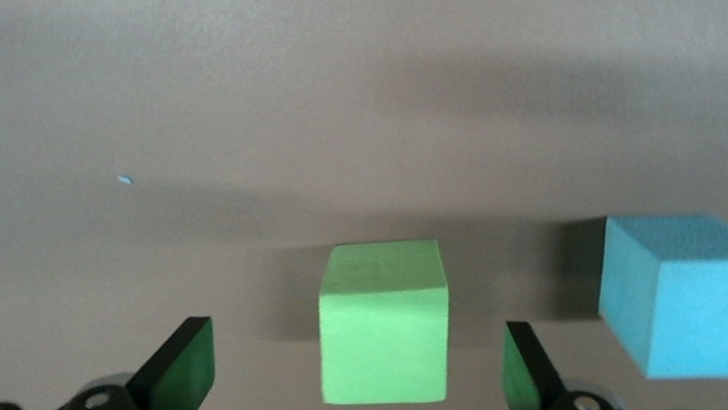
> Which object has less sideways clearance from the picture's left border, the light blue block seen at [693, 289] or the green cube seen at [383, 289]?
the green cube
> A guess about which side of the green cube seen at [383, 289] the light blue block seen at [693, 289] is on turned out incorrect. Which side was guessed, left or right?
left
